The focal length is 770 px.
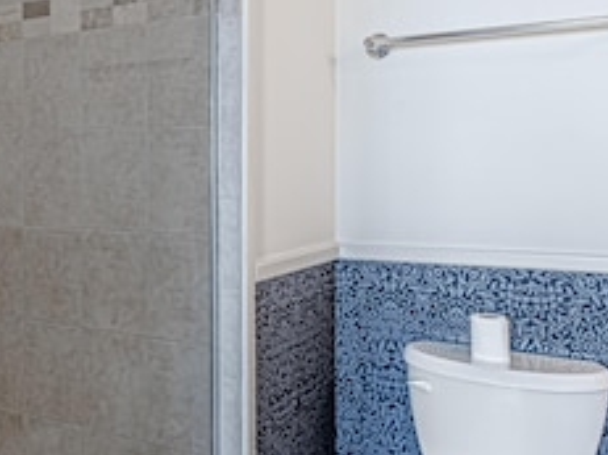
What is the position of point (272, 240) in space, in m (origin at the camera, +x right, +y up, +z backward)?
(-0.09, -0.03, -1.87)

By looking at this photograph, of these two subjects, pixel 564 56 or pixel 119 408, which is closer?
pixel 119 408

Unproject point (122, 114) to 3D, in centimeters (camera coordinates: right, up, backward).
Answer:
(-39, 24, -160)

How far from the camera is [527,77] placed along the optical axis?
6.72 feet

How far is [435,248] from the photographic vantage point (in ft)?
7.02

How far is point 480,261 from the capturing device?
2.11 m

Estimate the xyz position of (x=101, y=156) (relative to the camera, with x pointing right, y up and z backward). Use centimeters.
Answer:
(-42, 15, -155)

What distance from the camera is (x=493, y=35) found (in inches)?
80.0

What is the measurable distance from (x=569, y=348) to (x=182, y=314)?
93cm

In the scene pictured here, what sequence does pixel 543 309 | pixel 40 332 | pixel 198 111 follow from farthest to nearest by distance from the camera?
pixel 543 309 > pixel 198 111 > pixel 40 332

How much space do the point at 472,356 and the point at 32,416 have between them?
99 cm

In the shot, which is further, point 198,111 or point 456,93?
point 456,93

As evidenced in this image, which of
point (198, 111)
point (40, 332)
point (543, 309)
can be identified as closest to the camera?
point (40, 332)

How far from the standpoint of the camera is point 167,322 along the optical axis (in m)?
1.71

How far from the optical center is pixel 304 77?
6.58 feet

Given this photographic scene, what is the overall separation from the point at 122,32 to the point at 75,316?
23.8 inches

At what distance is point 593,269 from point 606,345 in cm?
18

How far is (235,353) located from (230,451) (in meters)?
0.22

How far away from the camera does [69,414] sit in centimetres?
154

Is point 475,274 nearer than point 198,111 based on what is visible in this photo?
No

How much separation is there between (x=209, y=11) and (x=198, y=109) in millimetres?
227

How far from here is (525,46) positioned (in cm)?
204

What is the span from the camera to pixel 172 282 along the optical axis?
1.71 meters
